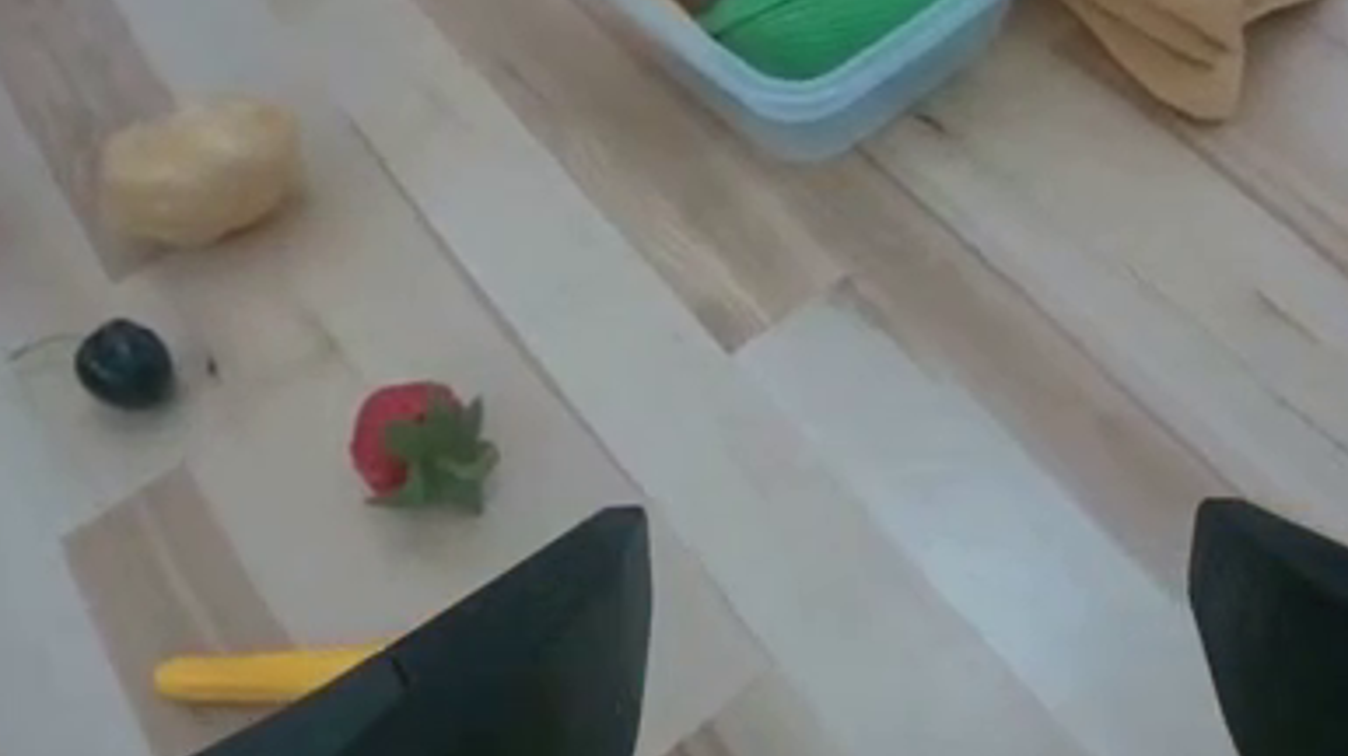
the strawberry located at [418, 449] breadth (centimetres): 4
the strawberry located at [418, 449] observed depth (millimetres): 292
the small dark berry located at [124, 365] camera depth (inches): 13
